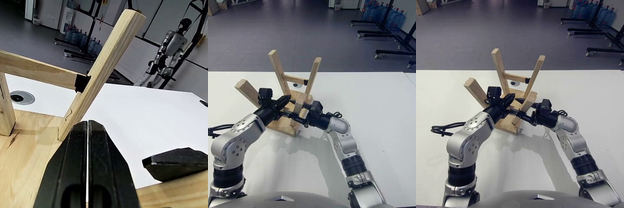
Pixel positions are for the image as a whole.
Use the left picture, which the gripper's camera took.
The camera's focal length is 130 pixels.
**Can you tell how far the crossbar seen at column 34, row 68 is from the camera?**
Its depth is about 15.7 cm.

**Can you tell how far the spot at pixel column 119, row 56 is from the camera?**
Its depth is about 17.2 cm.

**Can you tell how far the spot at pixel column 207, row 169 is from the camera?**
Its depth is about 8.9 cm.

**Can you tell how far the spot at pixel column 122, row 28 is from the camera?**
Its depth is about 16.2 cm.

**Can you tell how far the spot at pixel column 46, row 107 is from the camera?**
Its depth is about 31.6 cm.

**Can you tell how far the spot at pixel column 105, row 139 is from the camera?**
Its depth is about 7.5 cm.

